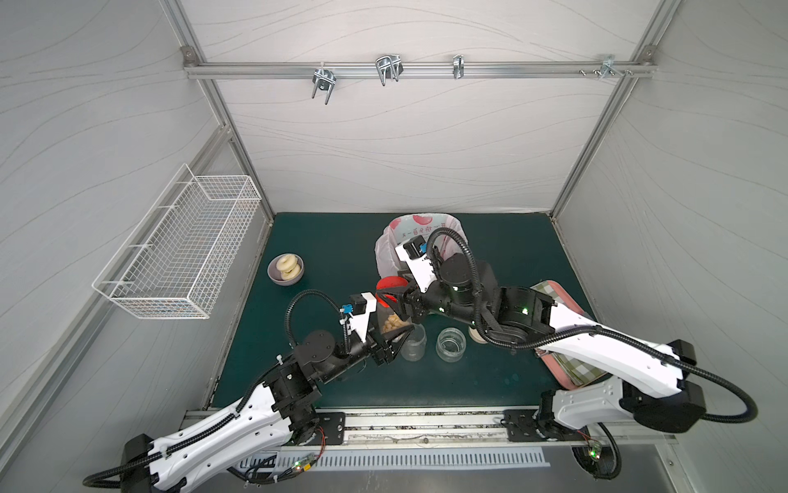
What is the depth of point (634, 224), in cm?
86.2
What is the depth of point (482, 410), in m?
0.78
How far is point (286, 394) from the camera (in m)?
0.54
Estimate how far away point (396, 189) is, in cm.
119.3
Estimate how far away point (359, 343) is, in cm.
59.3
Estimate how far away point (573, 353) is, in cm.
42.2
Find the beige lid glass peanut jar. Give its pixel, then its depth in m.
(451, 344), 0.893 m
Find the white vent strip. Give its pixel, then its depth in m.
(491, 458), 0.714 m
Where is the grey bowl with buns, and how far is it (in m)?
(286, 269), 0.983 m
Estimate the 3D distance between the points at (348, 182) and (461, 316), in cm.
82.6
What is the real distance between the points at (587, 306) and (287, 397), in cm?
93.1
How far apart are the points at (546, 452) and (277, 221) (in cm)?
115.7
